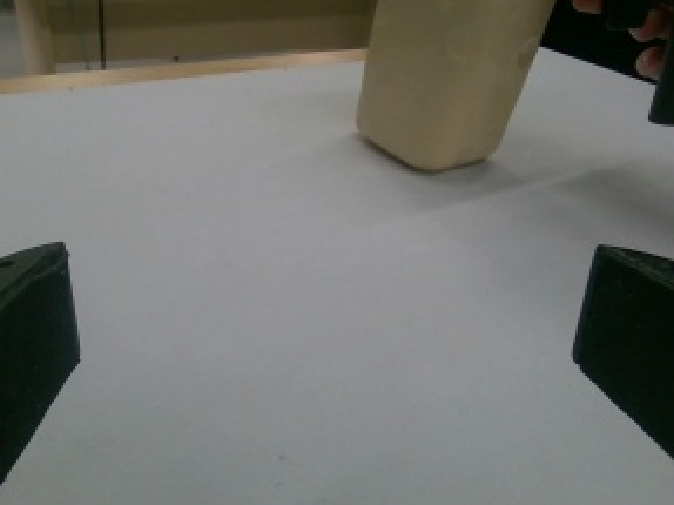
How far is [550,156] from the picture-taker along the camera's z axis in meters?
0.41

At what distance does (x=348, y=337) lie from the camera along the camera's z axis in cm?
21.5

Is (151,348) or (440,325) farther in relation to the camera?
(440,325)

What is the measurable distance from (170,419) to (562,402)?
0.485ft

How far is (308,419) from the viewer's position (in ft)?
0.59

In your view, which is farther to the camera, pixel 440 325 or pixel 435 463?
pixel 440 325

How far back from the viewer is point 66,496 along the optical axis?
0.14 meters

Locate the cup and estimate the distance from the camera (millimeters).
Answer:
[449, 73], 307 millimeters

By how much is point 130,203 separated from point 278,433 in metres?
0.16

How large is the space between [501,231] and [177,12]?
1.46m

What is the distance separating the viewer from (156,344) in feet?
0.64

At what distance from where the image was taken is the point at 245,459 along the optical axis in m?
0.16

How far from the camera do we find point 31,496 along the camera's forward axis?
139 mm

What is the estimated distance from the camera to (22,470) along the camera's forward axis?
14.5 cm

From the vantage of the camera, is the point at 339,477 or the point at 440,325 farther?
the point at 440,325

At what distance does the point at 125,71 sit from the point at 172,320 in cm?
36.1

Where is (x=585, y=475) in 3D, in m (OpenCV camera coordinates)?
(0.083, 0.076, 0.182)

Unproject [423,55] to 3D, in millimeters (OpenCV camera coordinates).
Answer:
(50, -117, 311)
